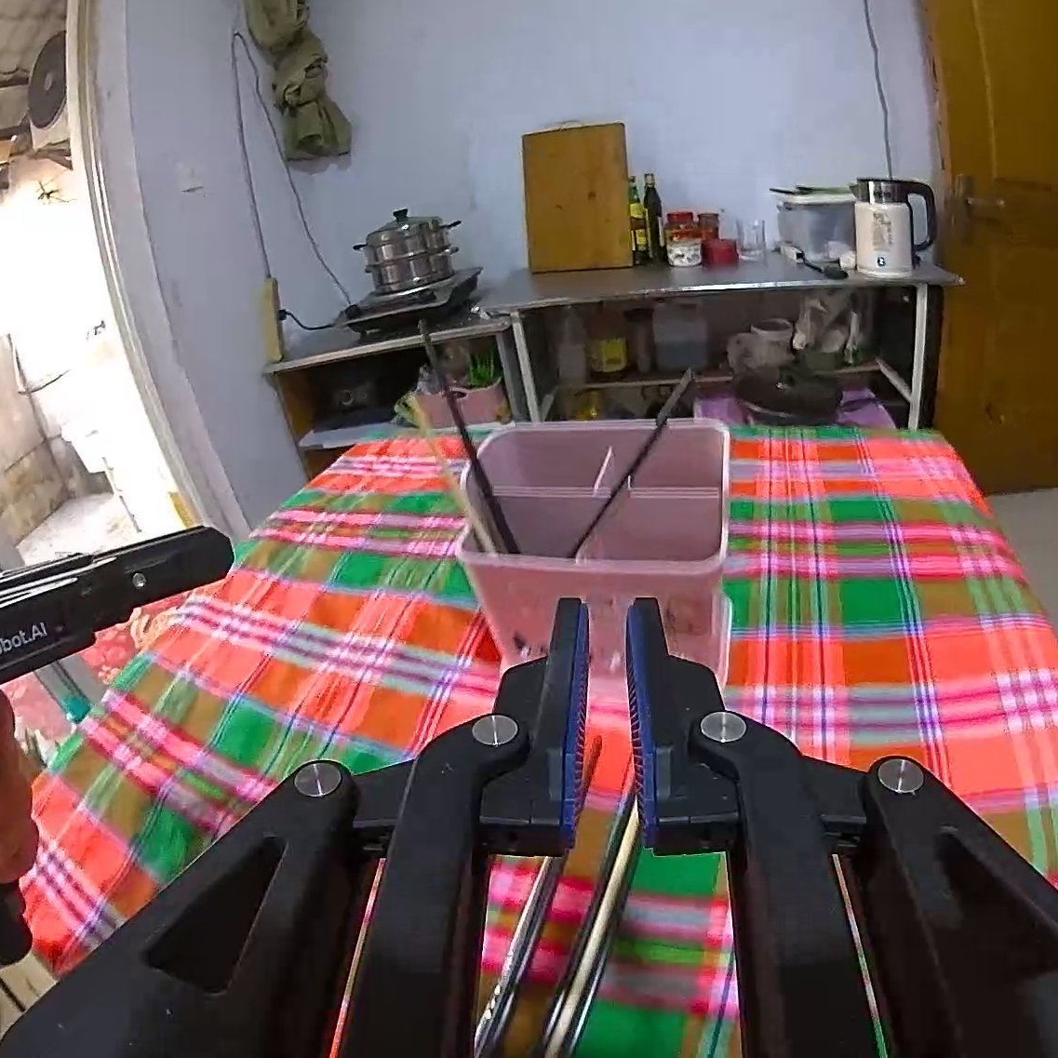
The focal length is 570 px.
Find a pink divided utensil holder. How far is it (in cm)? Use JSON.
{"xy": [660, 543], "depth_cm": 32.5}
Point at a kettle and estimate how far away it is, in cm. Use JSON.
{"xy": [887, 245], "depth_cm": 114.6}
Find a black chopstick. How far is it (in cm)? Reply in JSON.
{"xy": [484, 484], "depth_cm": 33.2}
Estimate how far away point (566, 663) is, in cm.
9.6
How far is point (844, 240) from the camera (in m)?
1.356
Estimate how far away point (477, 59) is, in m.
1.391
